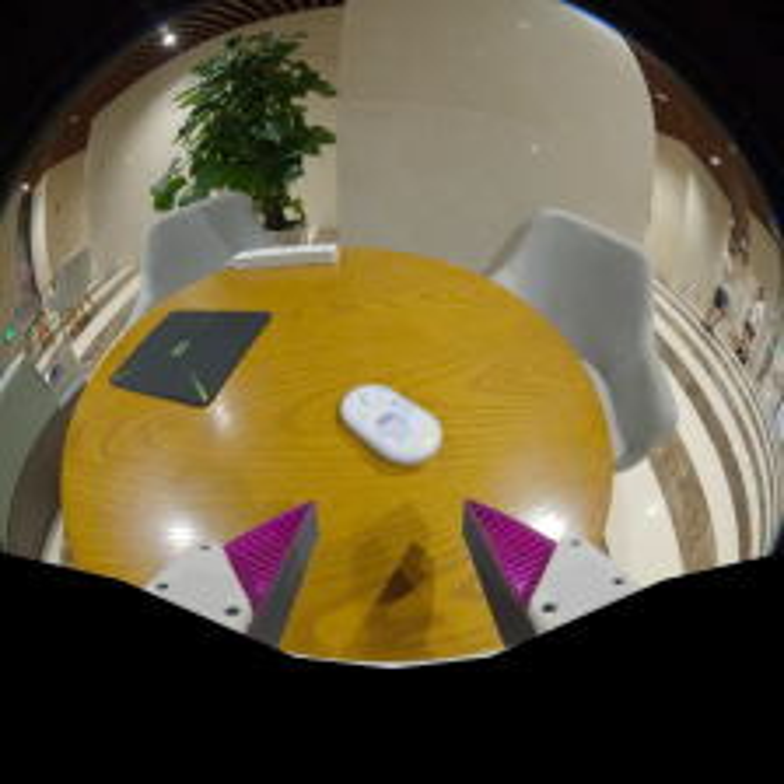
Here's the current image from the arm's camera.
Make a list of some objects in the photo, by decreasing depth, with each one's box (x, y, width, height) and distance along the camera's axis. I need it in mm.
- gray chair: [126, 192, 144, 137], 897 mm
- gray chair: [494, 210, 185, 262], 851 mm
- white rectangular box: [228, 245, 112, 25], 570 mm
- black mouse pad: [112, 312, 161, 94], 368 mm
- white computer mouse: [340, 385, 101, 81], 266 mm

